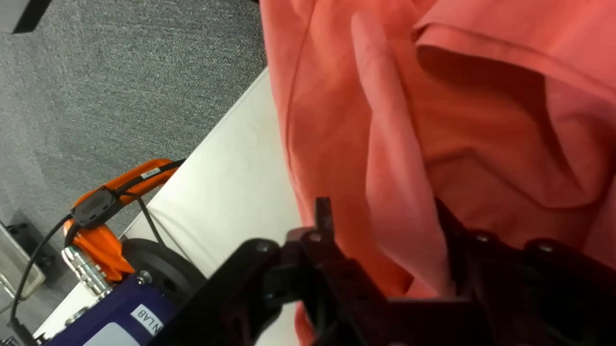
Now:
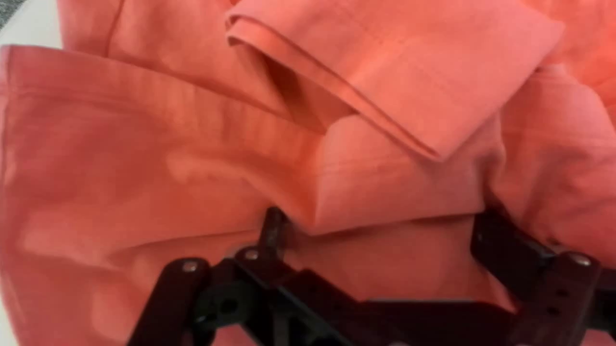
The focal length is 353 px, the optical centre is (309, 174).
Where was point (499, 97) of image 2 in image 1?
out of view
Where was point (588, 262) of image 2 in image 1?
on the gripper
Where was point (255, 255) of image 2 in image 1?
on the gripper
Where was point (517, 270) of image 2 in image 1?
on the gripper
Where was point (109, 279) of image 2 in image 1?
[387, 261]
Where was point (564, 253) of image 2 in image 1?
on the gripper
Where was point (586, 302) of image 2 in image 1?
on the gripper
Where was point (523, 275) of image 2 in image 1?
on the gripper
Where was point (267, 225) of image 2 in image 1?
on the gripper
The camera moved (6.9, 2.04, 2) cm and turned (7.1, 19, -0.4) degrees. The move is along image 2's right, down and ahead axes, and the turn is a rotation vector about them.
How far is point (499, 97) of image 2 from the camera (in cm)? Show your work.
Match in image 1: out of view, so can't triangulate
Depth ≈ 11.2 cm
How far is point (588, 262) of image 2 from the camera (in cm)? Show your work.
Match in image 1: it moves with the camera, so can't triangulate
Depth ≈ 11.0 cm
